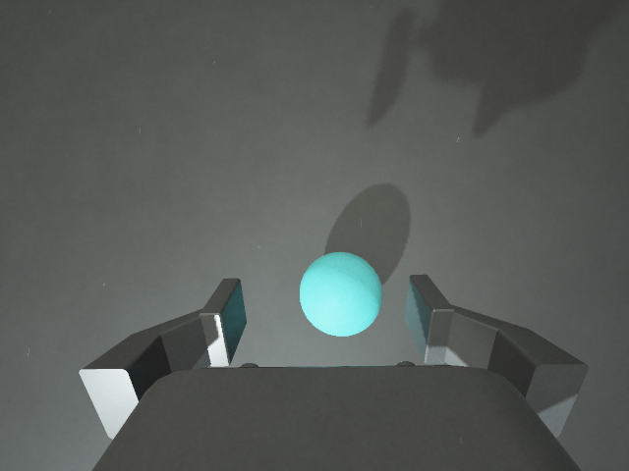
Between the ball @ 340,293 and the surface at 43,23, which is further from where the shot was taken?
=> surface at 43,23
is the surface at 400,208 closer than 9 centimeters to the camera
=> No
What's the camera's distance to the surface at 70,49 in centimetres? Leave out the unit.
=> 29.9
